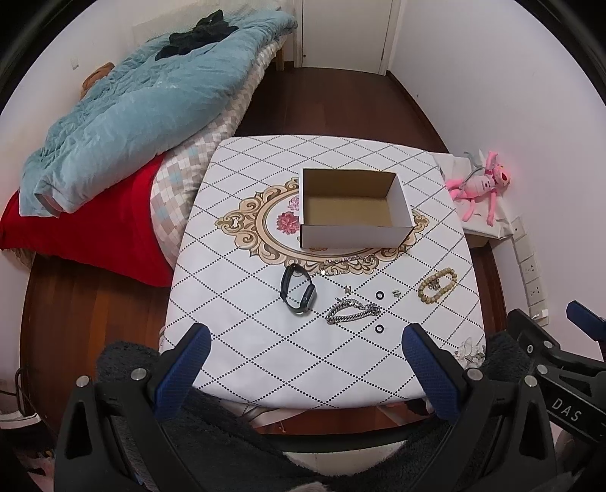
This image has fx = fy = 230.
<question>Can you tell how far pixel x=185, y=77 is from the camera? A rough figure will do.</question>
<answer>approximately 0.43 m</answer>
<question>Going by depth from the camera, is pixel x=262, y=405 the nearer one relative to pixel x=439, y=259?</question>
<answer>yes</answer>
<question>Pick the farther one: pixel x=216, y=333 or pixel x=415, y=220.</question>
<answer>pixel x=415, y=220</answer>
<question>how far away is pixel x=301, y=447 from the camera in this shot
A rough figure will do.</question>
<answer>approximately 0.28 m</answer>
